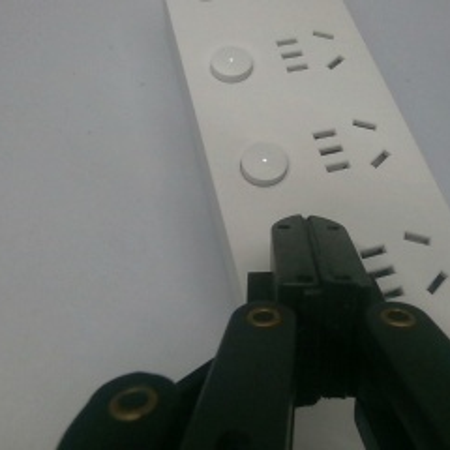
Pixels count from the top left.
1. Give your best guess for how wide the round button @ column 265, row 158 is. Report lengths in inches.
0.6 in
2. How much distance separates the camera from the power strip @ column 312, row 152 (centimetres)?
12.6 cm
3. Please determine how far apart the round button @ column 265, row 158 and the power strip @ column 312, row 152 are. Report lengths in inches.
0.6 in
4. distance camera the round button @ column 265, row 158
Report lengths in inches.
4.8 in
